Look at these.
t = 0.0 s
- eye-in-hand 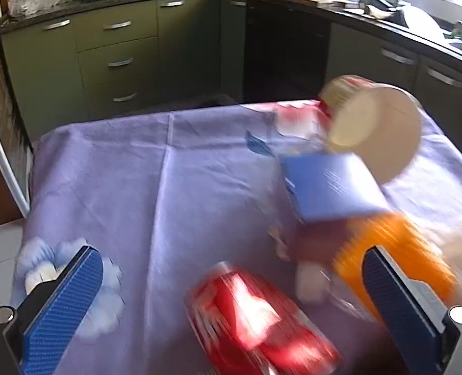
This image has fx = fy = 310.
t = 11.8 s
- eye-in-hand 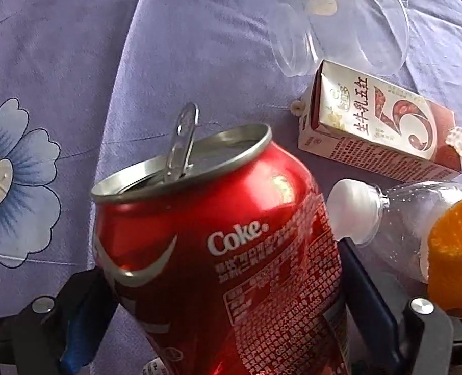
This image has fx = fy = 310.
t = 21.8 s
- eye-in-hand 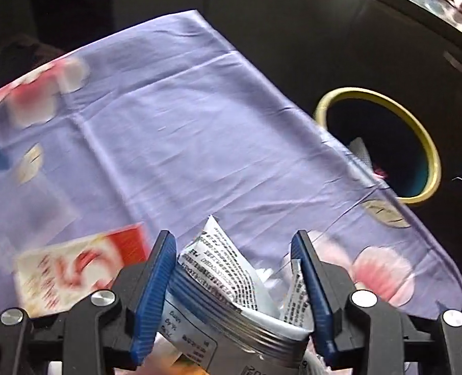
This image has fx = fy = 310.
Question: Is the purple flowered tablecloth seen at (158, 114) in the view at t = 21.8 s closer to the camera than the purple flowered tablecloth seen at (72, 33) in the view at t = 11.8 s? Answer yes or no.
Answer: no

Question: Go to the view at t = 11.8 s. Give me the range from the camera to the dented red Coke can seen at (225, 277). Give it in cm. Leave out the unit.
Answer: 7.6

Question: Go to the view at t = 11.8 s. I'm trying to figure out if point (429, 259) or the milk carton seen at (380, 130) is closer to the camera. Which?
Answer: point (429, 259)

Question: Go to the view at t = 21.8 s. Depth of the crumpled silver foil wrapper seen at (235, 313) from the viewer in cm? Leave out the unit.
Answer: 8.7

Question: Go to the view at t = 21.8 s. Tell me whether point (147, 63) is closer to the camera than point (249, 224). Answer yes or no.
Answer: no

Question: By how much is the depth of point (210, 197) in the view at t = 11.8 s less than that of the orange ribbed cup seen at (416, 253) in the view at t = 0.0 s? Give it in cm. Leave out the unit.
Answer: 7.2

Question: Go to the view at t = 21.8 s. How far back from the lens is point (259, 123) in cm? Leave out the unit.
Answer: 35.9

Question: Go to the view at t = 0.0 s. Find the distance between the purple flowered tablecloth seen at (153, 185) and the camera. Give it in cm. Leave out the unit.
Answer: 37.1

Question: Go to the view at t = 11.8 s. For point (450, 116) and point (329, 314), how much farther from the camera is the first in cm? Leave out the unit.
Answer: 9.0

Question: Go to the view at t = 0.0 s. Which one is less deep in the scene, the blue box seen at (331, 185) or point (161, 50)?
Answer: blue box seen at (331, 185)

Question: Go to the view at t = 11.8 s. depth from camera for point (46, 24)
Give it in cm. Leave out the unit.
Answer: 20.3

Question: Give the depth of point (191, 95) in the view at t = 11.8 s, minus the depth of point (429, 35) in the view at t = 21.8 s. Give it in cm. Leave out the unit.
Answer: -36.5

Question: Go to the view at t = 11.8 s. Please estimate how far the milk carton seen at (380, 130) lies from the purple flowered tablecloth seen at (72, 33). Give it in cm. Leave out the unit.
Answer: 23.5

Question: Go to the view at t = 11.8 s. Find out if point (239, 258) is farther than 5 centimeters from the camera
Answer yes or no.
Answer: yes

